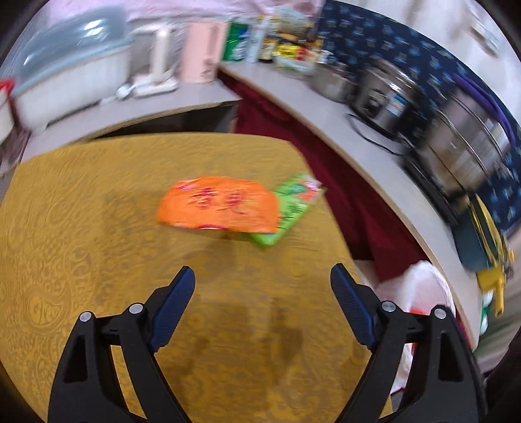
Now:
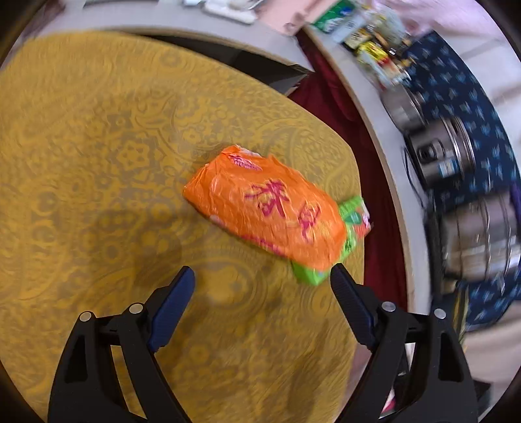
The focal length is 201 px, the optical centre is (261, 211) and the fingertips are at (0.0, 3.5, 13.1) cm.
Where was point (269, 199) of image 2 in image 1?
[204, 199]
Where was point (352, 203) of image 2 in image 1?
[292, 179]
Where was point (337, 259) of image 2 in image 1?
[279, 220]
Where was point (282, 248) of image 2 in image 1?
[224, 225]
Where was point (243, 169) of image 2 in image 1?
[186, 190]
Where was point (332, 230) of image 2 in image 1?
[260, 201]
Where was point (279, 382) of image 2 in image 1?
[279, 341]
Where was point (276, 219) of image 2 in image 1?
[212, 209]
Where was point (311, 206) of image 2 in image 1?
[234, 192]
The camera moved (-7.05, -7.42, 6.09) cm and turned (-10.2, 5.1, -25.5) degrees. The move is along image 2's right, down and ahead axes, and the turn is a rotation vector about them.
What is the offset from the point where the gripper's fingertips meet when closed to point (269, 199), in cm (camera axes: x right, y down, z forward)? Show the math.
In image 1: (204, 199)
Lens distortion: small
Corrected for the turn = (204, 199) rotated by (10.2, -5.1, 25.5) degrees = (202, 133)
Disparity in x = 202 - 269 = -67 px
Pixels from centre = 202 - 261 = -59 px
Depth = (focal length * move right - pixels from centre * move ahead) / disparity = (201 * (-7.05) - (-59) * 6.09) / (-67) = (-1417.05 - (-359.31)) / (-67) = -1057.74 / (-67) = 15.8 cm
Right of the camera = (x - centre x) * depth / focal length = (269 - 261) * 15.8 / 201 = 0.6 cm
Down from the camera = (y - centre y) * depth / focal length = (199 - 211) * 15.8 / 201 = -0.9 cm
From the fingertips = (right, down, depth) - fingertips = (0.6, -0.9, 15.8) - (0.0, 3.5, 13.1) = (0.6, -4.4, 2.7) cm
Would the fingertips close on that exact spot? no
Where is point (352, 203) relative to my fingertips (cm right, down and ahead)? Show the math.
In image 1: (292, 179)
Lens distortion: too large to triangulate
Estimated depth ~ 25.9 cm
Right of the camera ~ 12.7 cm
Down from the camera ~ -1.1 cm
From the fingertips = (right, down, depth) - fingertips = (12.7, -1.1, 25.9) - (0.0, 3.5, 13.1) = (12.7, -4.6, 12.8) cm
Would the fingertips close on that exact spot? no
